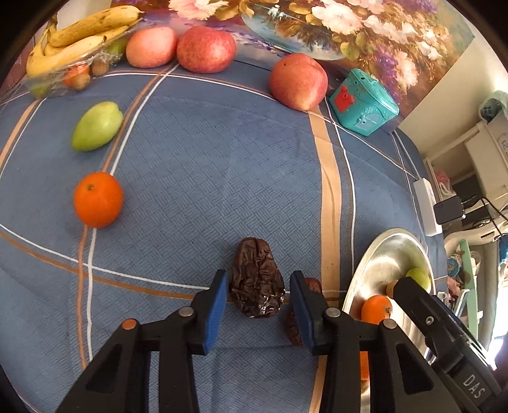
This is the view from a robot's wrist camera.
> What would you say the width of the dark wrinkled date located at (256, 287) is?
Approx. 1.3 inches
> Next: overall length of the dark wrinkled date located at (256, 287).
Approx. 2.0 inches
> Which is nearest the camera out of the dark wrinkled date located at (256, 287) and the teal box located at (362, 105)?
The dark wrinkled date
